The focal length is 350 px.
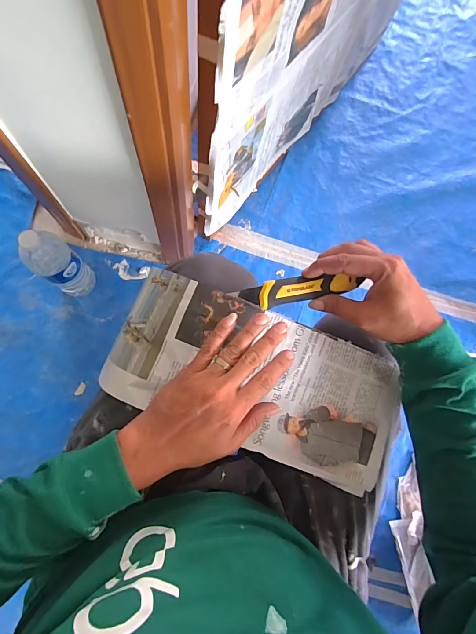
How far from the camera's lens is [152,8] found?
263mm

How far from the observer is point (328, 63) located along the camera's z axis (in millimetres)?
702

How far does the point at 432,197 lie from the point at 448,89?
0.38 metres

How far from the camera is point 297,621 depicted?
0.946ft

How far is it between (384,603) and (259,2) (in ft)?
3.49

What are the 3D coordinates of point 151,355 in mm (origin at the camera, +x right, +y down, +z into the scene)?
(-98, 43, 391)

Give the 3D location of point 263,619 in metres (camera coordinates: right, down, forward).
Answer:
(0.020, 0.243, 0.279)

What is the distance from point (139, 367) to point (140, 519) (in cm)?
15.8

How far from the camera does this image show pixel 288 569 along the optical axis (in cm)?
33.3

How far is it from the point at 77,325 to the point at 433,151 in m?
1.09

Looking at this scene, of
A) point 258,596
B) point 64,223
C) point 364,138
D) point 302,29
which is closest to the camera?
point 258,596

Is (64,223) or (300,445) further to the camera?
(64,223)

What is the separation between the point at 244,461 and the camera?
1.399 ft

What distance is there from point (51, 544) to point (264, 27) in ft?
1.84

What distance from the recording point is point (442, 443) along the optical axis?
1.174ft

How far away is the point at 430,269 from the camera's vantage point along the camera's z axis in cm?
93.3

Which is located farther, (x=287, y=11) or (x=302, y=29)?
(x=302, y=29)

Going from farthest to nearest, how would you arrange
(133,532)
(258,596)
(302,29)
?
(302,29)
(133,532)
(258,596)

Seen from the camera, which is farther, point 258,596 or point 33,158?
point 33,158

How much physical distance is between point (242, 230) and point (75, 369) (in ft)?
1.70

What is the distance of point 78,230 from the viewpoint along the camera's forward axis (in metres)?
0.79

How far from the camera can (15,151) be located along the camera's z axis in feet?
1.71

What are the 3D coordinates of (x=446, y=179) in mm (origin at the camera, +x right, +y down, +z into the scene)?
(602, -398, 997)
